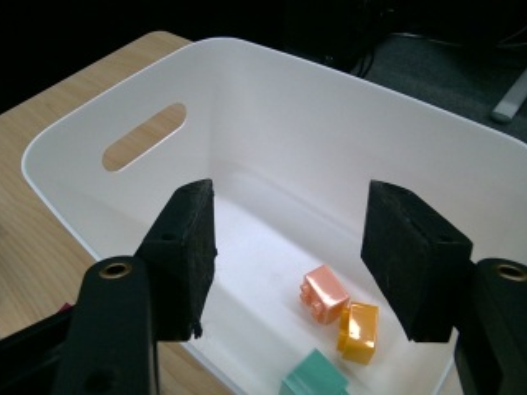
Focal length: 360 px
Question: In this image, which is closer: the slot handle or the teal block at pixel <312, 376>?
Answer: The teal block.

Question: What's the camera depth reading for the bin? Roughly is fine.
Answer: ~8 inches.

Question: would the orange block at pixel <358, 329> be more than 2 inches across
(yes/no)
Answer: No.

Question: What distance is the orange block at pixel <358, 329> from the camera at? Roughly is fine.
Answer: ~9 inches.

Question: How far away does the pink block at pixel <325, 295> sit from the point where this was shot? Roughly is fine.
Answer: ~10 inches.

